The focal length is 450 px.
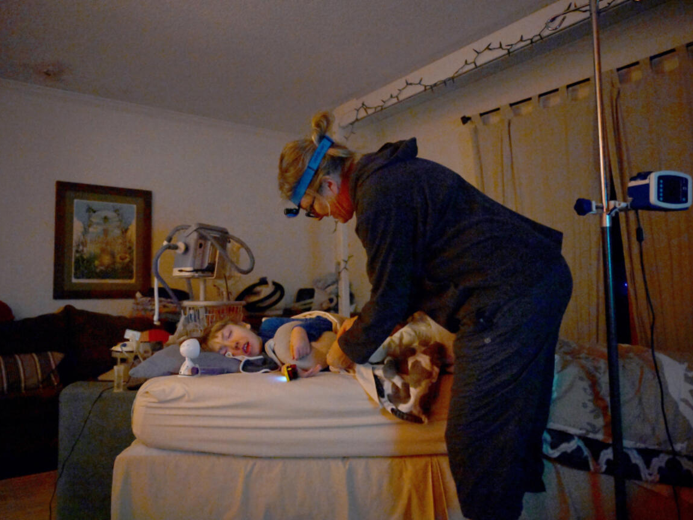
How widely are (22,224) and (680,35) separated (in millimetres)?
4121

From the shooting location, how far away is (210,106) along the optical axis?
364 centimetres

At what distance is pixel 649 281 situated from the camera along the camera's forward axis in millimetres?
2292

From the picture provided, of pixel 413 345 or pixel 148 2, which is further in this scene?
pixel 148 2

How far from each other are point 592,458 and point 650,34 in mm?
2293

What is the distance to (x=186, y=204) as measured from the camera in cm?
376

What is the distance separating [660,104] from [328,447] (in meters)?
2.29

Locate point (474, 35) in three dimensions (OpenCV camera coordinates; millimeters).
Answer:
(778, -1357, 2732)

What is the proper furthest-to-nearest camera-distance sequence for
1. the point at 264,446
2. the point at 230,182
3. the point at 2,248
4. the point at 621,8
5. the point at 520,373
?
the point at 230,182, the point at 2,248, the point at 621,8, the point at 264,446, the point at 520,373

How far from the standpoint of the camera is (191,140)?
382 centimetres

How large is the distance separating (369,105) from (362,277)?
1.48 meters

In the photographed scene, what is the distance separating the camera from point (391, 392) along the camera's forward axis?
4.59 ft

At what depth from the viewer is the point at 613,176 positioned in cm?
241

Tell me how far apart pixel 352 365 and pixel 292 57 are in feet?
7.11

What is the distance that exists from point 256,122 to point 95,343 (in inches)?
88.1

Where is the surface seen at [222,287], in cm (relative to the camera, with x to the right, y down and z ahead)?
(-78, 17, 284)

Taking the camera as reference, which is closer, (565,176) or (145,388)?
(145,388)

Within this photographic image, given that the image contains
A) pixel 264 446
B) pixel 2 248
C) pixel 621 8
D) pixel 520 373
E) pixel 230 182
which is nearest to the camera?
pixel 520 373

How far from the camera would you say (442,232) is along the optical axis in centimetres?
113

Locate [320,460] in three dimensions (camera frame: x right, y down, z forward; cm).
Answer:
(-8, 64, 145)

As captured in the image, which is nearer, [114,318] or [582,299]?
[582,299]

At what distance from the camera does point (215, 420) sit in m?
1.47

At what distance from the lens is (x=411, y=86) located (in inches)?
126
